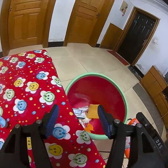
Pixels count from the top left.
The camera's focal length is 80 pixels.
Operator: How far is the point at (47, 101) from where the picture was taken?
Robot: It's about 16.8 centimeters away.
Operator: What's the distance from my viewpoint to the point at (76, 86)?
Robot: Depth: 31.0 centimeters.
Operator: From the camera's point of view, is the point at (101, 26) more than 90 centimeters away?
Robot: yes
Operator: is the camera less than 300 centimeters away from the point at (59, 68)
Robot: yes
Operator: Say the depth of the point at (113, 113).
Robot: Maybe 32.9 centimeters.
